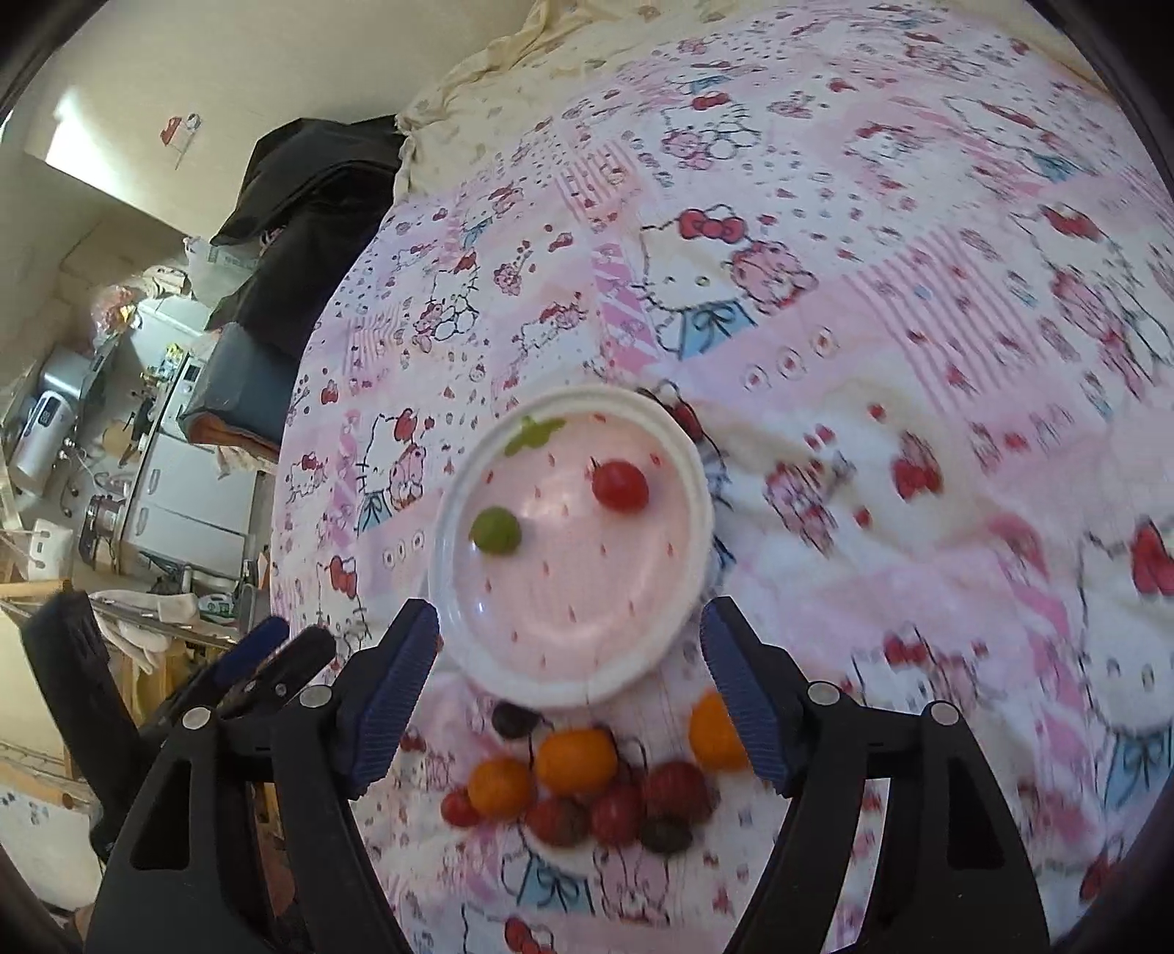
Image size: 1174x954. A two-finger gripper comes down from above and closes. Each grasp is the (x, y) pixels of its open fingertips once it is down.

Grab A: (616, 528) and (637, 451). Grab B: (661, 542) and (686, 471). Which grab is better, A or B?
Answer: A

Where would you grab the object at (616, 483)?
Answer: [[604, 526], [646, 452]]

